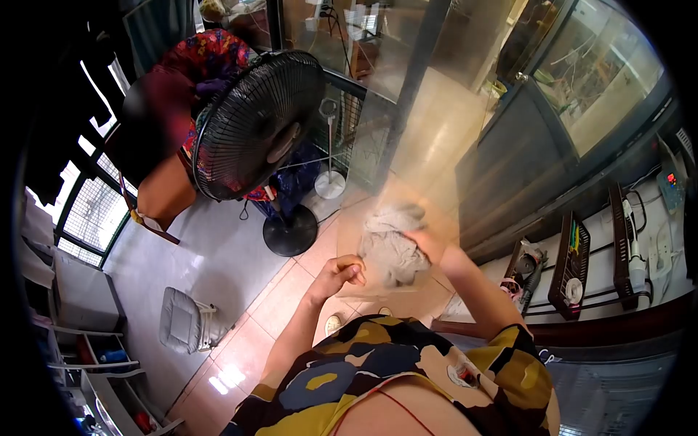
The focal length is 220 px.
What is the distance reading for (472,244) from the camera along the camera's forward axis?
141.7 cm

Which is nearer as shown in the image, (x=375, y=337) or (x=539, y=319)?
(x=375, y=337)

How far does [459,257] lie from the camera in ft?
1.26

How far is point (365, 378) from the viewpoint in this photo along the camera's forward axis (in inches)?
8.35

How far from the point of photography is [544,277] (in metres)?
0.68

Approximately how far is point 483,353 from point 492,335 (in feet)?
0.20

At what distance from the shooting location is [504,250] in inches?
43.85

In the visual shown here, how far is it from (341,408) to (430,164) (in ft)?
4.70

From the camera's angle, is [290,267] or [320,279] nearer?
[320,279]

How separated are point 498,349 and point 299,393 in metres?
0.31

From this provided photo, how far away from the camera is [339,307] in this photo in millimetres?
1352

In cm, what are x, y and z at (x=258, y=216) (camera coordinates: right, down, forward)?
(-73.5, -7.9, 148.2)

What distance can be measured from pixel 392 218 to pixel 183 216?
5.722ft

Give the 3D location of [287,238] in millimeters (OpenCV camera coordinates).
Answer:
(-506, 73, 1481)

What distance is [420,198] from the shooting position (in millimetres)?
1526

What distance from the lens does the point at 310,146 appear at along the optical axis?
139.5 cm

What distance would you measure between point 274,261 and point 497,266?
147.2cm

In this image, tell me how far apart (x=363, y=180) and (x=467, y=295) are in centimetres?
114.7

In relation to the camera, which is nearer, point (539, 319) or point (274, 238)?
point (539, 319)

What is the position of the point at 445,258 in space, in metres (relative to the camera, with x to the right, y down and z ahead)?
(0.158, 0.058, 0.397)

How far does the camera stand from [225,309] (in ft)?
4.19

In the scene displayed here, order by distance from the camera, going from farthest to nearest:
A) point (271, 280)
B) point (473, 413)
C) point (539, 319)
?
point (271, 280), point (539, 319), point (473, 413)

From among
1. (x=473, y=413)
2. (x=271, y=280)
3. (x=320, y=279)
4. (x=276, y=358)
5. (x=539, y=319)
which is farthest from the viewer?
(x=271, y=280)
